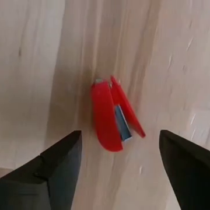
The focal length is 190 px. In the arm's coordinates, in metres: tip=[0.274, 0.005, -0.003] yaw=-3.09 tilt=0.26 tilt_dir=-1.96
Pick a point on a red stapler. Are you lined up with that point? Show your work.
Red stapler: pixel (115, 117)
Spot straight below the gripper: (124, 137)
Error right in the picture: about -0.006 m
Error up in the picture: about 0.012 m
Picture right, in the arm's axes = (cos(yaw), sin(yaw)) = (cos(-3.09), sin(-3.09)) = (-0.999, -0.052)
Picture up, in the arm's axes = (-sin(yaw), cos(yaw)) = (0.052, -0.999)
Move = error right * picture right + error up * picture up = -0.006 * (-0.999, -0.052) + 0.012 * (0.052, -0.999) = (0.007, -0.012) m
Goal = tip + move = (0.274, 0.005) + (0.007, -0.012) = (0.281, -0.007) m
Distance to move = sqrt(0.007^2 + (-0.012)^2) = 0.014 m
Lined up (within 0.02 m)? 0.014 < 0.02, so yes
